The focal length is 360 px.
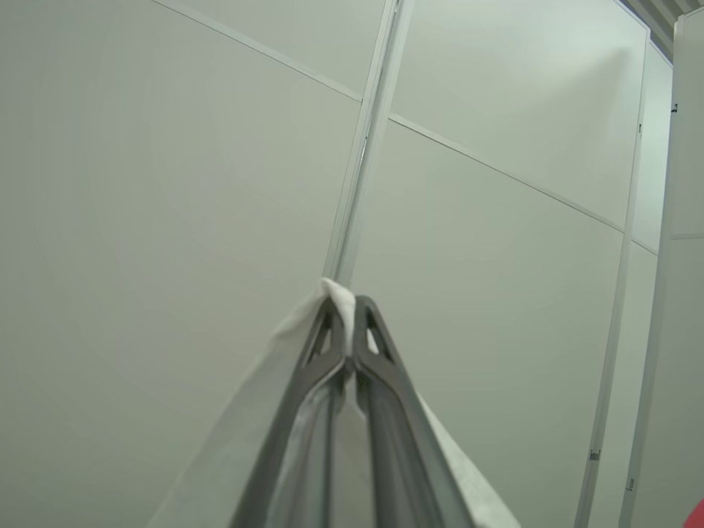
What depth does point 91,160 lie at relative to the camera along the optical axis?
0.559 m

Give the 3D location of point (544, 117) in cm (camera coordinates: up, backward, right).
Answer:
(42.2, -102.6, 55.5)

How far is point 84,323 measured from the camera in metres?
0.570

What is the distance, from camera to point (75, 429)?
57.0 centimetres

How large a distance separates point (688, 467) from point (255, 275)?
0.978m

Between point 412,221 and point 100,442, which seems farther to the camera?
point 412,221

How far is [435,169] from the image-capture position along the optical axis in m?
0.866

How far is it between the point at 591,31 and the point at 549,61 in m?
0.264

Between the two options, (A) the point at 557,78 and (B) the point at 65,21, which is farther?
(A) the point at 557,78

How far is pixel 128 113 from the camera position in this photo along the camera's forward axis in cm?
58.0

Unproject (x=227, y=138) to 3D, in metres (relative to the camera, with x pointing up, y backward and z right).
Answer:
(0.227, -0.653, -0.226)

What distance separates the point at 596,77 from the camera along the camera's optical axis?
1131 mm

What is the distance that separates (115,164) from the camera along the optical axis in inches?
22.65

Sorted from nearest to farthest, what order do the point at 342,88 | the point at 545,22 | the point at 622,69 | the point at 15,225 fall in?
the point at 15,225 → the point at 342,88 → the point at 545,22 → the point at 622,69

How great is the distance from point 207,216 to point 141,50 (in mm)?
293

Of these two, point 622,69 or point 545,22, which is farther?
point 622,69

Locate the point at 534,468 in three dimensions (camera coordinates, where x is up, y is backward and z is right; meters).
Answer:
(-0.556, -0.982, 0.496)

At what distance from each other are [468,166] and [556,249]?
0.383 metres

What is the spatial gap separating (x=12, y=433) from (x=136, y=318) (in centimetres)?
23.7

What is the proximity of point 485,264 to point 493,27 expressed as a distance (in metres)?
0.640

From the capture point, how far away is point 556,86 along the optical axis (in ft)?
3.440

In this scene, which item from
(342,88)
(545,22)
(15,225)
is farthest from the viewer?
(545,22)

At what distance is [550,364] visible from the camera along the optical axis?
39.99 inches
